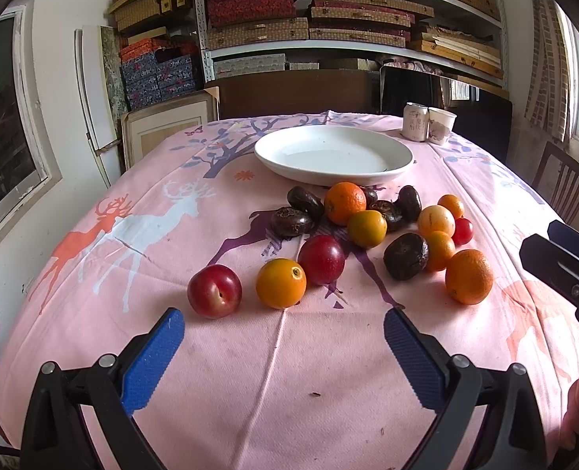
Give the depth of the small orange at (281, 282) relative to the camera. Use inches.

It's 6.4 in away.

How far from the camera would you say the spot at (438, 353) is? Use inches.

Around 2.6 in.

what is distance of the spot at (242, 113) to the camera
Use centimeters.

Roughly 117.2 cm.

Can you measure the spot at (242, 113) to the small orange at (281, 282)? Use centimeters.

The distance is about 124.4 cm.

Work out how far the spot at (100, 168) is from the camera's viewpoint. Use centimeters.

About 105.8 cm.

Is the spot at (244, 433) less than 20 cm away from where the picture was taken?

Yes.

